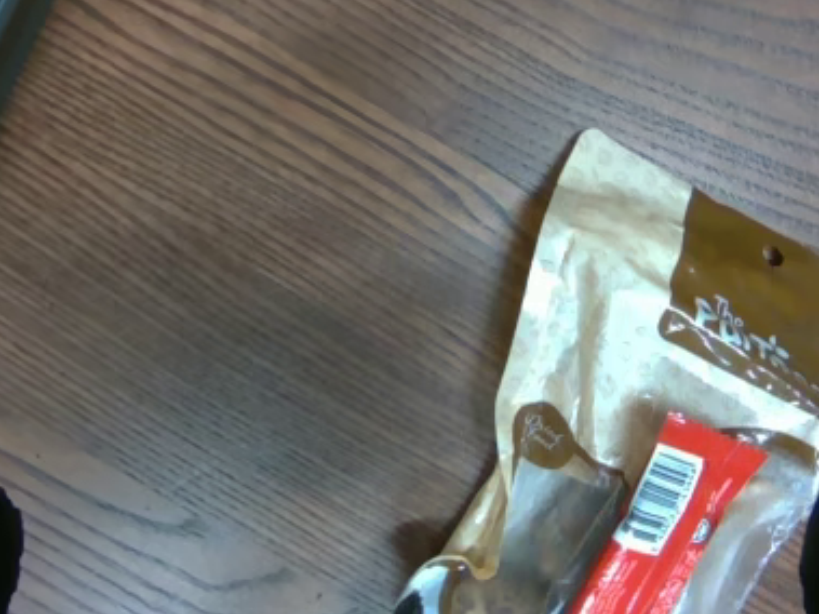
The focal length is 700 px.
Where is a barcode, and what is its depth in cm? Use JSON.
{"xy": [673, 472], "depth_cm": 20.3}
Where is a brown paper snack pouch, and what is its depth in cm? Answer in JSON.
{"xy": [690, 318], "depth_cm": 21.2}
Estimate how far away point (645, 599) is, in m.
0.211
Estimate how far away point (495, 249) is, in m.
0.246
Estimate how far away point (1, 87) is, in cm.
23.1
